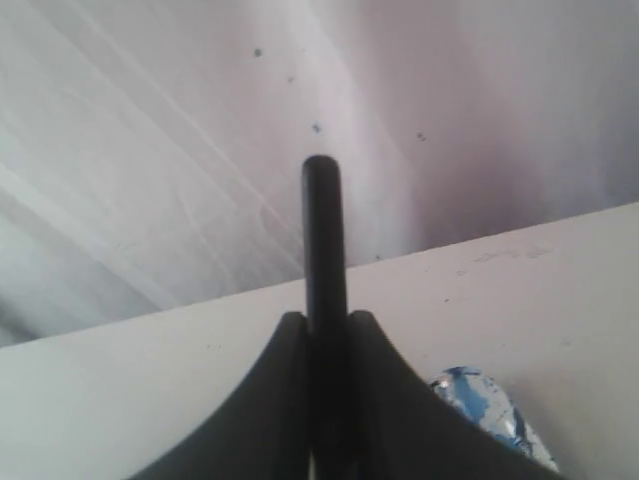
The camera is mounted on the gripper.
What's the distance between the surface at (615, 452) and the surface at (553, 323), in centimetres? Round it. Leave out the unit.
11
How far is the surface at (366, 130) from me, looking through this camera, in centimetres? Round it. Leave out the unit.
55
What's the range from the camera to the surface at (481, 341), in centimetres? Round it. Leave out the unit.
43
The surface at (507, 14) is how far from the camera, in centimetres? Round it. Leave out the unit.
44
